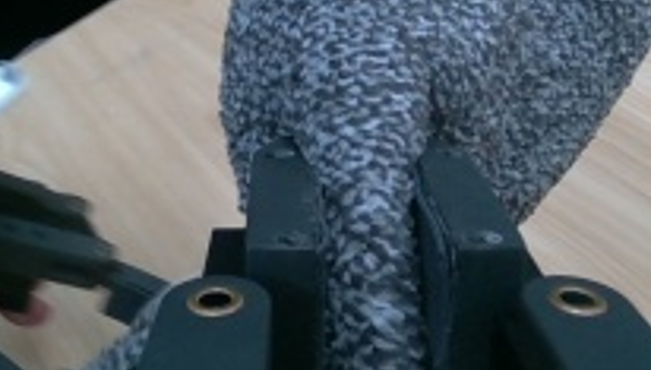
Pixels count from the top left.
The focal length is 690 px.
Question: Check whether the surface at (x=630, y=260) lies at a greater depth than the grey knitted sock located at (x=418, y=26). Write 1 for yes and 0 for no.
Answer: 1

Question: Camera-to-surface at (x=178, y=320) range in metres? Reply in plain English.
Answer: Roughly 0.07m.

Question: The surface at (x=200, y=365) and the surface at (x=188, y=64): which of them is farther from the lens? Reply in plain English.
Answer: I'd go with the surface at (x=188, y=64).

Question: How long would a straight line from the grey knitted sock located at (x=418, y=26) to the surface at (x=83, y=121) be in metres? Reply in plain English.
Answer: About 0.36m apart.

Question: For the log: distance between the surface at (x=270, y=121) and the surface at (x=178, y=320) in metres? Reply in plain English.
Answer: The distance is about 0.05m.

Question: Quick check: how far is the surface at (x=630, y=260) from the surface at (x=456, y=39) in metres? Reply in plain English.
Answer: Just about 0.24m.

